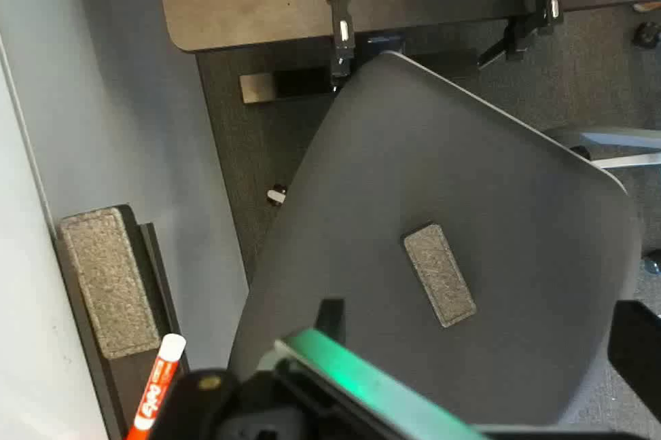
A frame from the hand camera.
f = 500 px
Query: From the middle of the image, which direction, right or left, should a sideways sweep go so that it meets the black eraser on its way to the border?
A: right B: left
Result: A: right
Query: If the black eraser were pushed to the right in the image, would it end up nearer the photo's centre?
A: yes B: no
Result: B: no
